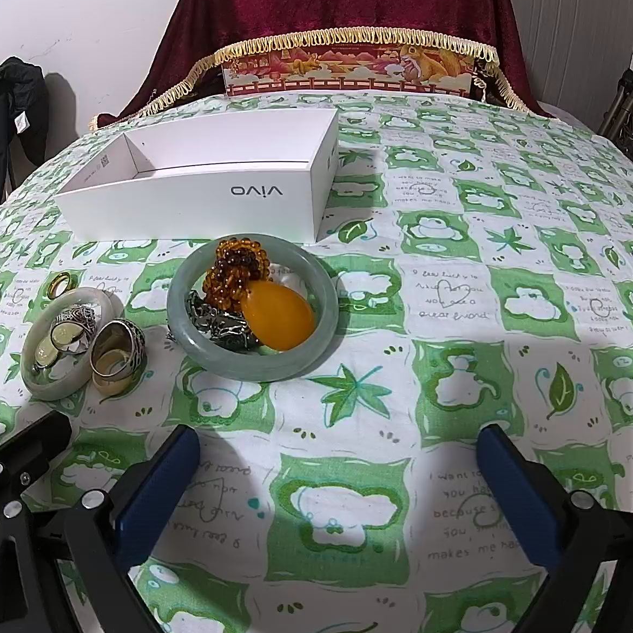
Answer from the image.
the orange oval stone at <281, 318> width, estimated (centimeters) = 3
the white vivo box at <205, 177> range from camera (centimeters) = 14
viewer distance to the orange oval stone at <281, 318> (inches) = 5
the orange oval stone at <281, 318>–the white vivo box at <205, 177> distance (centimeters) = 9
